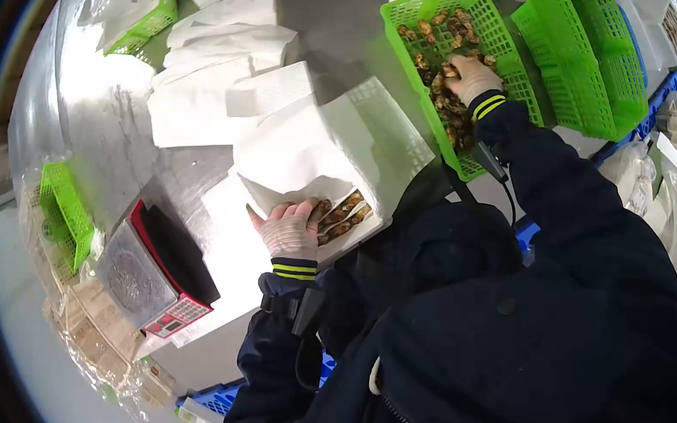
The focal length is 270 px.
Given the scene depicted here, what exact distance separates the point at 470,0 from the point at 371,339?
622 mm

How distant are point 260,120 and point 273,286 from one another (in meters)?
0.27

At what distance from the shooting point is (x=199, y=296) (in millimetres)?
567

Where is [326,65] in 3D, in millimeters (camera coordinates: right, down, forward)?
(-33, -284, 462)

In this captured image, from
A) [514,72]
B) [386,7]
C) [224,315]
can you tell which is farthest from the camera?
[224,315]

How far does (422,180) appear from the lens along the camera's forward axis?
0.50m

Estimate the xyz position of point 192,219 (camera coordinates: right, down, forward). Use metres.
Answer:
(-0.346, 0.019, 0.554)

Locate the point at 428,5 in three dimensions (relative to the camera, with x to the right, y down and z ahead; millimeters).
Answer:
(147, -382, 357)

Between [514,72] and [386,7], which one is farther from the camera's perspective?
[514,72]

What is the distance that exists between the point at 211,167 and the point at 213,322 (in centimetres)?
42.0

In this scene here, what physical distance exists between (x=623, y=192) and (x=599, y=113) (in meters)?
1.24

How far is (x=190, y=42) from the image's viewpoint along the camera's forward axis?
426 millimetres

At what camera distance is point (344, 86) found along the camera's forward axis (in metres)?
0.47

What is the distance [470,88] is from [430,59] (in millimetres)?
136

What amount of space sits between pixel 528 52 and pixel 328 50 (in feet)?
1.53

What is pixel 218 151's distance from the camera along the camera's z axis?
1.653ft

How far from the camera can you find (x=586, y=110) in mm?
322

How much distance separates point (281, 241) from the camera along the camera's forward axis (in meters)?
0.39

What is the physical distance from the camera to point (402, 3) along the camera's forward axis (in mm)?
334

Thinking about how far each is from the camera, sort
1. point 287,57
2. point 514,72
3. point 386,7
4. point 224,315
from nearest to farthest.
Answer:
point 386,7 → point 514,72 → point 287,57 → point 224,315

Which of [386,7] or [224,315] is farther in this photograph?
[224,315]

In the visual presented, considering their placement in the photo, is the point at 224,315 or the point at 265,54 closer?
the point at 265,54

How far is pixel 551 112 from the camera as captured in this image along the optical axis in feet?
1.47
